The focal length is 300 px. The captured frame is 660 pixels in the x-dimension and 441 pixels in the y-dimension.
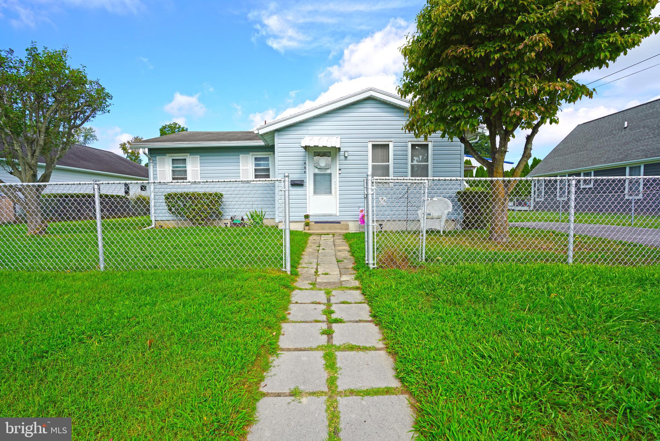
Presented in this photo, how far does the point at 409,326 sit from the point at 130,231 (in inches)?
236

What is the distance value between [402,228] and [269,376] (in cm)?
704

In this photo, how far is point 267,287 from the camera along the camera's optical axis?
360 centimetres

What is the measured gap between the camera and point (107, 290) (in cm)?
341

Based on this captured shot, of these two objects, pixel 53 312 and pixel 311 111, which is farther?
pixel 311 111

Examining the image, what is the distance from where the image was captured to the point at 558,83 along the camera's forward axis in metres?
5.13

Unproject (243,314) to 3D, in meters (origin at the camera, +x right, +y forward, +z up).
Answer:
(-0.79, 2.79, -0.87)

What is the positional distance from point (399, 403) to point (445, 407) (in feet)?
0.82

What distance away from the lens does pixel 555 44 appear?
542 centimetres

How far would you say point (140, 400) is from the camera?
167cm

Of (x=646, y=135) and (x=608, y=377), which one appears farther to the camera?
(x=646, y=135)

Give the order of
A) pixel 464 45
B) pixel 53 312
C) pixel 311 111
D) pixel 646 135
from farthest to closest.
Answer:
1. pixel 646 135
2. pixel 311 111
3. pixel 464 45
4. pixel 53 312

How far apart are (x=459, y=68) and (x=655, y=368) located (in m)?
5.19

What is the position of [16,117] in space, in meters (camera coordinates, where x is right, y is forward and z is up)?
(-7.90, 7.65, 2.59)

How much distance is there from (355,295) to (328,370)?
1.60 meters

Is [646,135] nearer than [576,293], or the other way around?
[576,293]

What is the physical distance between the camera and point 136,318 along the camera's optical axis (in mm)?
2678

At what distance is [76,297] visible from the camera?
320 cm

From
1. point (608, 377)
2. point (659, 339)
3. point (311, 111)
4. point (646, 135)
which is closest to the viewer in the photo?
point (608, 377)

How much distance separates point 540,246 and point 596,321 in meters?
3.55

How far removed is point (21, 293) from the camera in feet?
11.2

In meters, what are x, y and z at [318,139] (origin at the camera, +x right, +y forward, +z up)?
(-0.31, 8.23, 2.18)

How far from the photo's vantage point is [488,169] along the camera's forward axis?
6797mm
